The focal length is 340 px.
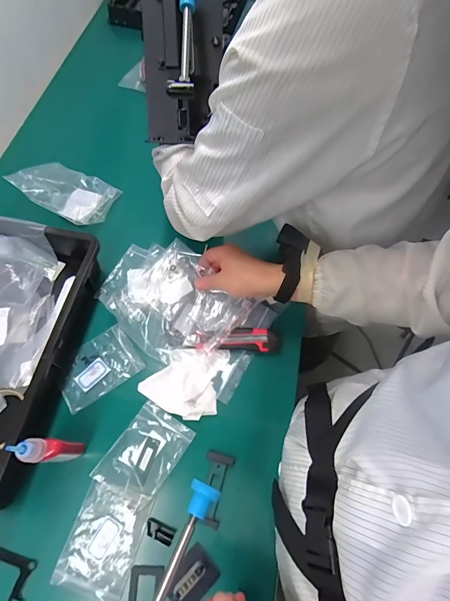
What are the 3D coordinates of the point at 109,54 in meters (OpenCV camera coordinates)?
(-0.319, -0.678, 0.939)

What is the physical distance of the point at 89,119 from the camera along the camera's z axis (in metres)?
1.017

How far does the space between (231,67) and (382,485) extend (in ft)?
1.309

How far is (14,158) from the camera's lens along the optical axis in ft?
3.319

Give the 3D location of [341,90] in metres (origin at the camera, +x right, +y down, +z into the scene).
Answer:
(0.109, -0.197, 0.318)

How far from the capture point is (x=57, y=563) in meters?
0.445

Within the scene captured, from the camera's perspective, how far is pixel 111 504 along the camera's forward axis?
18.83 inches

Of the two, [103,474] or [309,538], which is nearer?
[309,538]

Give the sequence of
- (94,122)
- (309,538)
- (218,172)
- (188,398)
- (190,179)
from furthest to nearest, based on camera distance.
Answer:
(94,122) > (188,398) > (190,179) > (218,172) > (309,538)

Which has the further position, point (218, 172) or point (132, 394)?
point (132, 394)

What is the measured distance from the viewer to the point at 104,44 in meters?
0.931

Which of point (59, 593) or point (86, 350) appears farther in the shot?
point (86, 350)

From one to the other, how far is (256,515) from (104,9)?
1.232 m

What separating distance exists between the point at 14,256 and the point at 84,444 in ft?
1.155

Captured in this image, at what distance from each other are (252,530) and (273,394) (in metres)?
0.215

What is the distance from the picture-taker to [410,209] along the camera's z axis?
1.637 ft

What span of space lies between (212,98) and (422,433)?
379 mm

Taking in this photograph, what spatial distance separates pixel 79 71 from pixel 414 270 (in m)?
1.034

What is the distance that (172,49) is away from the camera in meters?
0.434

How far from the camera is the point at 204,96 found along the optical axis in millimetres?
475

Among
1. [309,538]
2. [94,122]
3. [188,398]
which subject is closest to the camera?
[309,538]

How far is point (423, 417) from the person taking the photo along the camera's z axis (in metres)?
0.268

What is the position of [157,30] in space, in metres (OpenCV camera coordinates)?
(-0.088, -0.349, 0.440)
